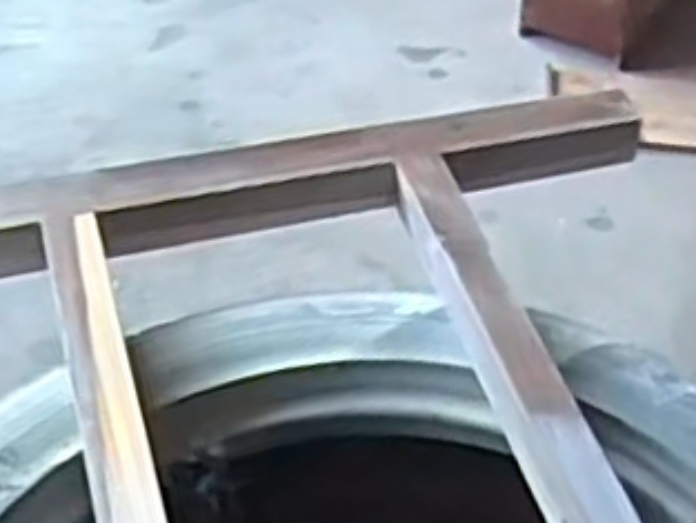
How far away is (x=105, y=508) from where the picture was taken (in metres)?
0.642

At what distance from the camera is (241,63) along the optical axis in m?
1.379

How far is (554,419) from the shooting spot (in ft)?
2.216

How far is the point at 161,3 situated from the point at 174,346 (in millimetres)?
766

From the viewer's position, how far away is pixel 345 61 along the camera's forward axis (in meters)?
1.374

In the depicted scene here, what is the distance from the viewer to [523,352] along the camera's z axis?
71.0 centimetres

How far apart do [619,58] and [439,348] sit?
2.226 ft

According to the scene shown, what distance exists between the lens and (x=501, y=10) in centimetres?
143.3

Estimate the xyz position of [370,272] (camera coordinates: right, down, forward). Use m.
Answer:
(0.022, 0.010, 1.133)

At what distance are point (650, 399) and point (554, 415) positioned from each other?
0.088 metres

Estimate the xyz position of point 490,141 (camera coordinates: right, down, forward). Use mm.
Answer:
(96, -81, 853)

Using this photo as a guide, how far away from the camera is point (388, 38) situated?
4.591 ft

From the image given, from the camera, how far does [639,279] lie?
1.123 metres

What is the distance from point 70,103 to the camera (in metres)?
1.322

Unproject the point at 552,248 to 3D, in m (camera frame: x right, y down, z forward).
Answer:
(0.187, -0.012, 1.146)
